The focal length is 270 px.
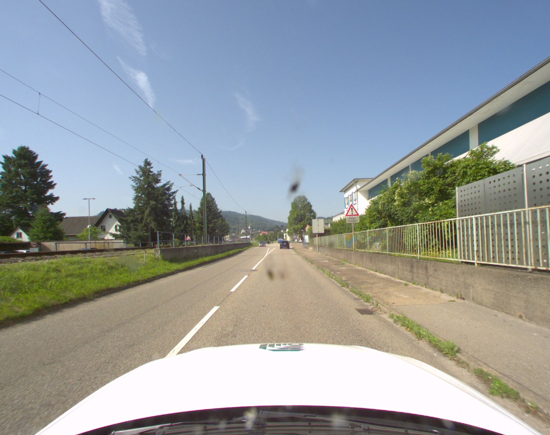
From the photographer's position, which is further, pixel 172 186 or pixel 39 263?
pixel 172 186

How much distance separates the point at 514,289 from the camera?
464 centimetres

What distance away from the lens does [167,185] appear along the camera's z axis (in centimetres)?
5737

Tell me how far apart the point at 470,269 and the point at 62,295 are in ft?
31.6

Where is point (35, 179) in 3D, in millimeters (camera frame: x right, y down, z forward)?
(-56460, -8580, 65491)

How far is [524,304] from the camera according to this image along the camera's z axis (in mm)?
4427

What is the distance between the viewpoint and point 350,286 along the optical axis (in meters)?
8.53

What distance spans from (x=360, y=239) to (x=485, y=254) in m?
9.17

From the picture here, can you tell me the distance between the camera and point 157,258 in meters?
14.9

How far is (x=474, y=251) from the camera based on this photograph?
6183 millimetres

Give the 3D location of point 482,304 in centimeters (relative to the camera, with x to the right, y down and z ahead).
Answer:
(425, 176, 537)

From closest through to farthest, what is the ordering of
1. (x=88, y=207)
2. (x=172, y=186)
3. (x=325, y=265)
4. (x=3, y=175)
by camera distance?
(x=325, y=265) < (x=88, y=207) < (x=172, y=186) < (x=3, y=175)

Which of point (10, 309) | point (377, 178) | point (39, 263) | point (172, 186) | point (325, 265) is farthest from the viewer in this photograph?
point (172, 186)

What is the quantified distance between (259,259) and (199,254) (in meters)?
5.12

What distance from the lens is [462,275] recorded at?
19.8 ft

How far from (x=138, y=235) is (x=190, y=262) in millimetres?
39254

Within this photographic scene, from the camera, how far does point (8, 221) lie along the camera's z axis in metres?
58.9

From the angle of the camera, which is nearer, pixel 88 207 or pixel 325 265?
pixel 325 265

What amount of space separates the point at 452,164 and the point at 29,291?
14.0 metres

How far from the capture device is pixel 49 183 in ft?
225

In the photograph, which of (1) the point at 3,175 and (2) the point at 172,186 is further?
(1) the point at 3,175

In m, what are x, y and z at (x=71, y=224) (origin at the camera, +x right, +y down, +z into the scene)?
(-46.66, 1.80, 62.71)

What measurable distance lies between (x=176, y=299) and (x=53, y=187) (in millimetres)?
84528
